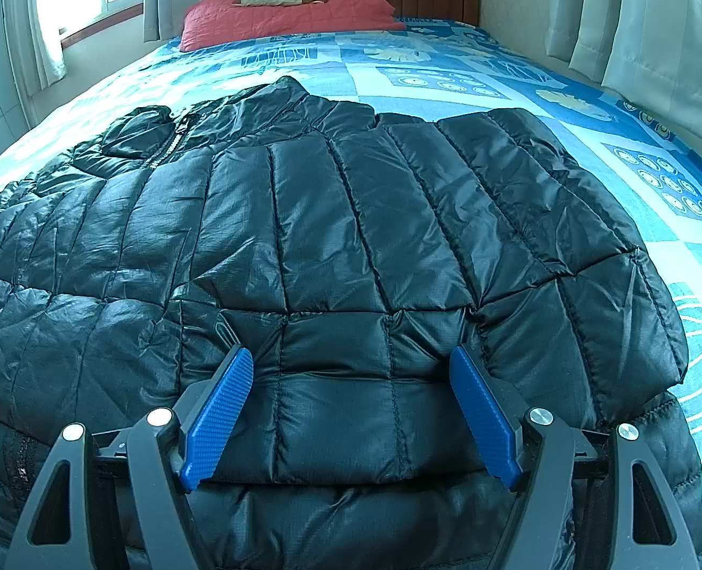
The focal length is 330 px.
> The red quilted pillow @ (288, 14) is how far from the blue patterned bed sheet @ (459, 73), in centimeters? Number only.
75.3
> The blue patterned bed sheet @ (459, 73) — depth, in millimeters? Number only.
398
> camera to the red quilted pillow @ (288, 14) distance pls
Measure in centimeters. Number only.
77.4
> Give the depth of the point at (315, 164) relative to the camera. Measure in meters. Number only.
0.161
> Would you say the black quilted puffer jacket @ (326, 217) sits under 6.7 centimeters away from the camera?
no
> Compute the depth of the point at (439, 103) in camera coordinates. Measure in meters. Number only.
0.281
